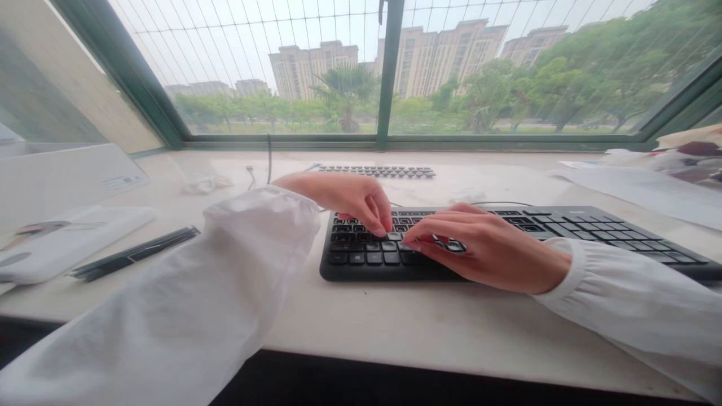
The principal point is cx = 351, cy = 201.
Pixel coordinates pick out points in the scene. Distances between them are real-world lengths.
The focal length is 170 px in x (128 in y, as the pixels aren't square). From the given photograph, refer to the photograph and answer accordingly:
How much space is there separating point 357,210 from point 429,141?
67.9 centimetres

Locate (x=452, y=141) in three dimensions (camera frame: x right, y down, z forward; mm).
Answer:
(405, -322, 702)

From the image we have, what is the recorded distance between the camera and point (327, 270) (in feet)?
0.604

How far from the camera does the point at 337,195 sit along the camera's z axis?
0.590ft

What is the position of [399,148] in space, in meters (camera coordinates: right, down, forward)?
(0.197, -0.292, 0.721)

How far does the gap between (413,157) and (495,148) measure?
357mm

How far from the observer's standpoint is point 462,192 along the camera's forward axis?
1.096ft

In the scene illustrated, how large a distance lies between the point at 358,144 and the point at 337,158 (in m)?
0.146

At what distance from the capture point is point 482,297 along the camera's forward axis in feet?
0.540

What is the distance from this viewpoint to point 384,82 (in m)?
0.552

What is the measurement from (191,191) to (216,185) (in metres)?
0.047

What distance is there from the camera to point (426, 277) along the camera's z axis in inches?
7.09

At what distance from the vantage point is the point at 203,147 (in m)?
0.863

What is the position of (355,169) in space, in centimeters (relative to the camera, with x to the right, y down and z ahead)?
(1.2, -12.5, 50.4)

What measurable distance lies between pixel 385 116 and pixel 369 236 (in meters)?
0.608

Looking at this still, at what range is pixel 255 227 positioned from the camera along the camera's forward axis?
0.124 metres

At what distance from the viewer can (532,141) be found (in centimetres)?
66.9

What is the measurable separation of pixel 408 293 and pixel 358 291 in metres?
0.049
